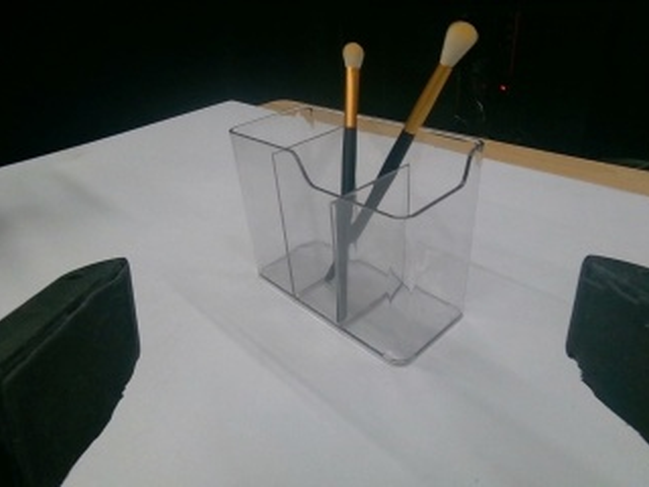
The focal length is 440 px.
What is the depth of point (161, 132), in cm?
62.0
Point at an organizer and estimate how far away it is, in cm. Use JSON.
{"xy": [376, 276], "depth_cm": 20.4}
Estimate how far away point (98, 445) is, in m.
0.20
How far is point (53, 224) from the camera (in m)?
0.40
